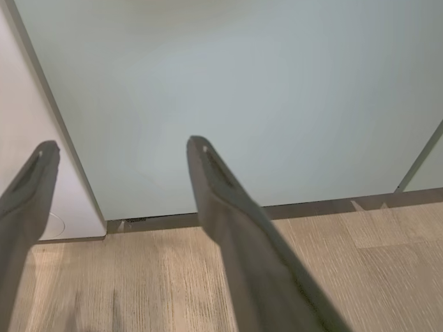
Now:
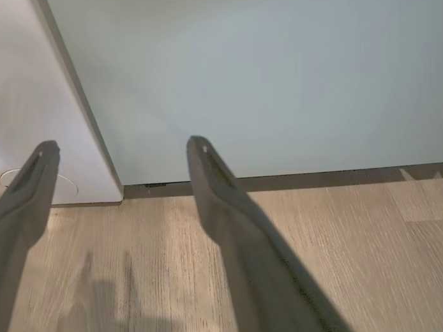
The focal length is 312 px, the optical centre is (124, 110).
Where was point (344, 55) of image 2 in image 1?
[280, 110]
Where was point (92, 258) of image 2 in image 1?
[77, 292]
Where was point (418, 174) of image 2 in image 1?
[367, 205]
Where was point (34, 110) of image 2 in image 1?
[29, 154]
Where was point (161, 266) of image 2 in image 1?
[142, 297]
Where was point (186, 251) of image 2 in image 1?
[164, 281]
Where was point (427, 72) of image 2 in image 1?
[349, 121]
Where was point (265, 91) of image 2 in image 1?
[222, 138]
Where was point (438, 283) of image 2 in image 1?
[387, 303]
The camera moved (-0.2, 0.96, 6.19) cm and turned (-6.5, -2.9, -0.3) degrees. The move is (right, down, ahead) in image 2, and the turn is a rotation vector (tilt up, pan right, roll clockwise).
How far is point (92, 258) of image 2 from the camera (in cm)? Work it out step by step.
In image 1: (77, 292)
Lens distortion: small
Corrected for the turn = (77, 292) rotated by (6.5, 2.9, 0.3) degrees = (94, 246)
Disparity in y = 246 - 258 = -12 px
Pixels from centre = 246 - 110 = 136 px
Depth = (focal length * move down - pixels from centre * move ahead) / disparity = (312 * 0.96 - 136 * 6.19) / (-12) = (299.52 - 841.84) / (-12) = -542.32 / (-12) = 45.2 cm
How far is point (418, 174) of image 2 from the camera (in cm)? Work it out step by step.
In image 1: (367, 205)
Lens distortion: too large to triangulate
Estimated depth: about 44.9 cm
